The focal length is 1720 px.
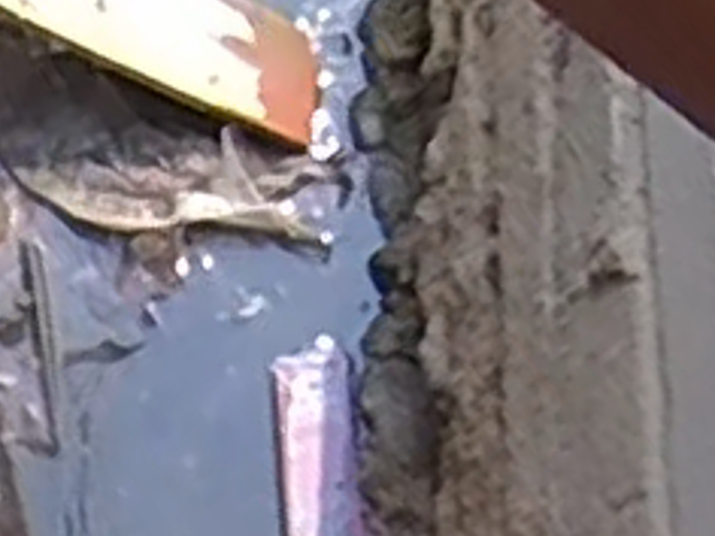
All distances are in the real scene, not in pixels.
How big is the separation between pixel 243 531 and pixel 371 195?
212 millimetres

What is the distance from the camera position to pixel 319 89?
1.04 metres

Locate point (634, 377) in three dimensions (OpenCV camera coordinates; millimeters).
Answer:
(97, 38, 616)

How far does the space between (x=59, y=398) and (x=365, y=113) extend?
250mm

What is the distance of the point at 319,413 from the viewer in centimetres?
94.6

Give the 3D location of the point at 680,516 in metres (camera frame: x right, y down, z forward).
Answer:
(0.104, 0.080, 0.572)

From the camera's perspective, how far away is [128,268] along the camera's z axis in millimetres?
968

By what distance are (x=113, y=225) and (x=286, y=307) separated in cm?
11.0

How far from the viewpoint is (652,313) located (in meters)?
0.61

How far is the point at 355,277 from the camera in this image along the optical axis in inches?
38.43

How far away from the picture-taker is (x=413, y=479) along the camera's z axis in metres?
0.93

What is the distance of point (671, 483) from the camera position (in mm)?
581

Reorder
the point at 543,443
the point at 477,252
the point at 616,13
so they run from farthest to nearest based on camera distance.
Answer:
the point at 477,252
the point at 543,443
the point at 616,13

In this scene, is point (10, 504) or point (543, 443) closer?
point (543, 443)

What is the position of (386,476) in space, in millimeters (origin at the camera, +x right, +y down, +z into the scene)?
(15, 112, 933)

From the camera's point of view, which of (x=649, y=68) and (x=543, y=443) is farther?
(x=543, y=443)

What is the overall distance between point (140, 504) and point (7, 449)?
0.257ft

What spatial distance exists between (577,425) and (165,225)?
0.38m

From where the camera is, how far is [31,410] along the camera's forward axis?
0.93m

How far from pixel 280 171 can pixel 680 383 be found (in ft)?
1.49

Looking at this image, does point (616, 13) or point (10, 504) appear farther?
point (10, 504)

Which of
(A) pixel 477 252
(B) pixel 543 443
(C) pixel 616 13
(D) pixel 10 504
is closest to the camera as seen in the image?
(C) pixel 616 13

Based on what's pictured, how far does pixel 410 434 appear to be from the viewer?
3.073 feet
